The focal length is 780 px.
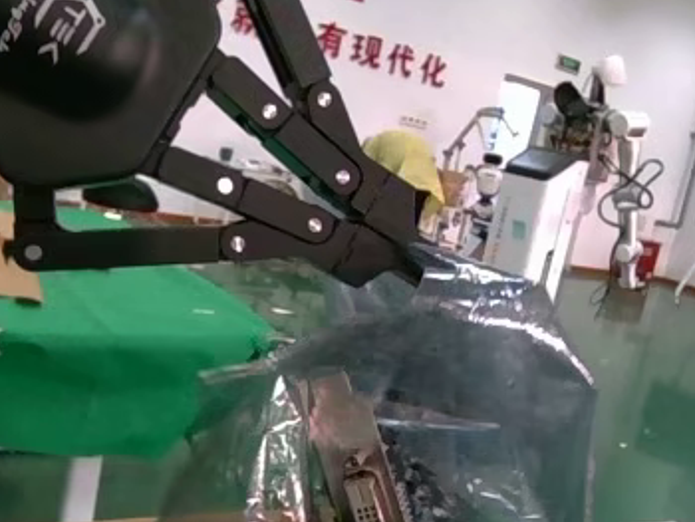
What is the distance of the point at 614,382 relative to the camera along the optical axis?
4561 mm

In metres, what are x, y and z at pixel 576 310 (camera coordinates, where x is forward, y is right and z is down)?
(6.468, 1.929, 0.418)

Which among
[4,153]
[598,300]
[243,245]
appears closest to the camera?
[4,153]

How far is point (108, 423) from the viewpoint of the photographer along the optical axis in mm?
1324

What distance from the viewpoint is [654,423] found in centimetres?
386.9

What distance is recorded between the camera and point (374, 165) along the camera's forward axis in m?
0.227

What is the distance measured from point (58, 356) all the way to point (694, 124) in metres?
8.469

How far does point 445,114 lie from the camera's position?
7.366m

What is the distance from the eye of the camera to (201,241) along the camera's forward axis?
0.217 metres

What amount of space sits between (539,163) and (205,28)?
3.118 meters

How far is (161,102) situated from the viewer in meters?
0.206

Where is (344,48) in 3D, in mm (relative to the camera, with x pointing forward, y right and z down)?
(6815, -20, -1852)

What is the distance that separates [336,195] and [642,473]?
3311mm

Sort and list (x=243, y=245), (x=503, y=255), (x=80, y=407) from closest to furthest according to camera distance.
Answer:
1. (x=243, y=245)
2. (x=80, y=407)
3. (x=503, y=255)

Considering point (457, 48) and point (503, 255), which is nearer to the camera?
point (503, 255)

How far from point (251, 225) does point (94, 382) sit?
1.155 m

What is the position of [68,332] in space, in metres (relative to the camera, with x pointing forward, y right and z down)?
(1.256, -0.444, 0.114)

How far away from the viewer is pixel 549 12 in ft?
24.987

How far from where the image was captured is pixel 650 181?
3.165 m

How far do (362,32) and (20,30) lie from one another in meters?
6.947

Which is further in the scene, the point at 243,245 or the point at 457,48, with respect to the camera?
the point at 457,48

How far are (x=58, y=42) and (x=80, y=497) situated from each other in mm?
1422
